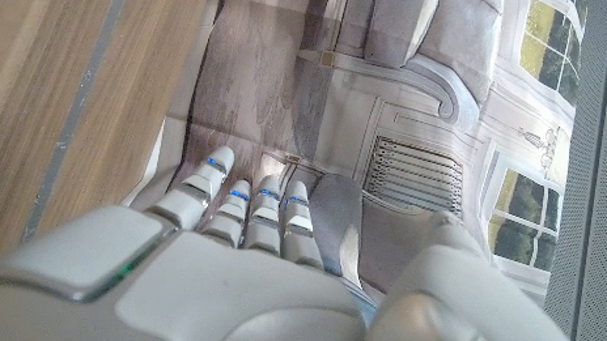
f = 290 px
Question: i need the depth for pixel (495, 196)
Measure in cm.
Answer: 58.9 centimeters

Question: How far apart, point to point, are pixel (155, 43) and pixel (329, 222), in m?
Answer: 0.386 meters

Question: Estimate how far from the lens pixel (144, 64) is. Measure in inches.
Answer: 14.8 inches

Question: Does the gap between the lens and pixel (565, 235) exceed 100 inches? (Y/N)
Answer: N

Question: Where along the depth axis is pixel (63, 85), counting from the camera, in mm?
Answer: 238 millimeters

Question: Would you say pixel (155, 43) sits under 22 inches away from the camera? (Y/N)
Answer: Y

